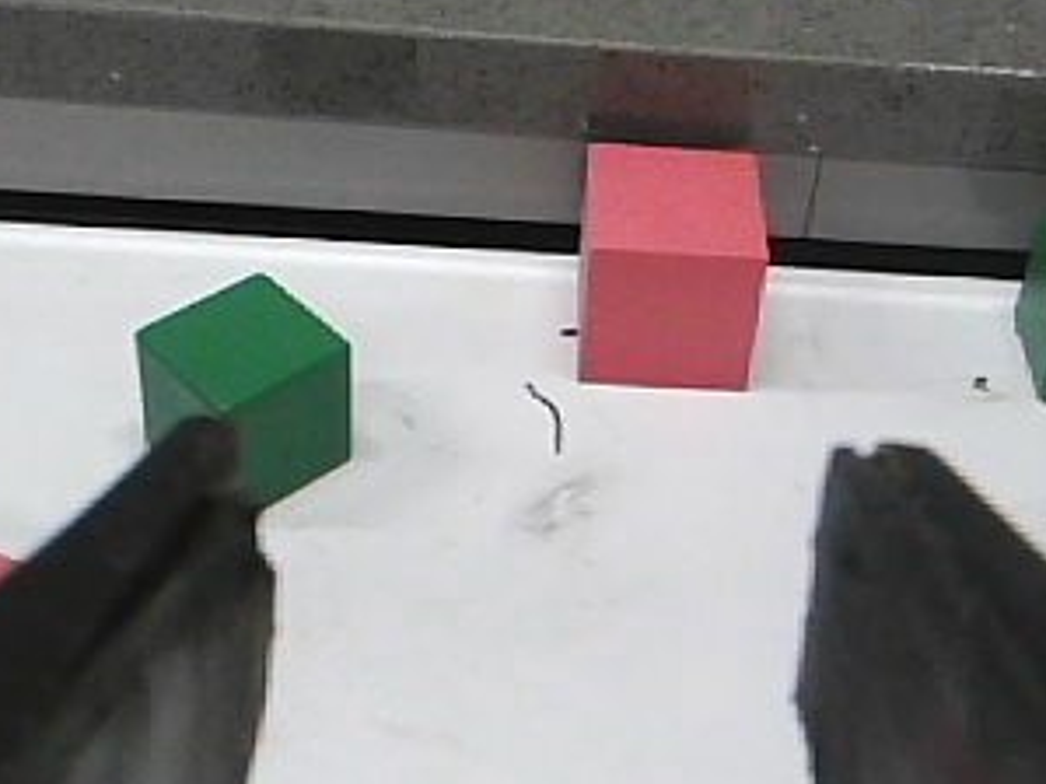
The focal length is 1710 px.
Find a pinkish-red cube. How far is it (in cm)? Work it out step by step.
Pixel: (676, 250)
Edges: (666, 387), (681, 149)
Span in pixels = sqrt((681 - 666)^2 + (387 - 149)^2) = 238 px
True span ≈ 8.2 cm
Distance from the camera = focal length * true span / span in pixels = 1710 * 8.2 / 238 = 58.9 cm
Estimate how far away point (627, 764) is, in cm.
46.9
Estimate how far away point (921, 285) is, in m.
0.65
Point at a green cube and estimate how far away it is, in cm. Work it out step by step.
Pixel: (246, 358)
Edges: (204, 301), (297, 489)
Span in pixels = sqrt((297 - 204)^2 + (489 - 301)^2) = 210 px
True span ≈ 6.6 cm
Distance from the camera = focal length * true span / span in pixels = 1710 * 6.6 / 210 = 53.7 cm
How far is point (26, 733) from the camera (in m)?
0.08
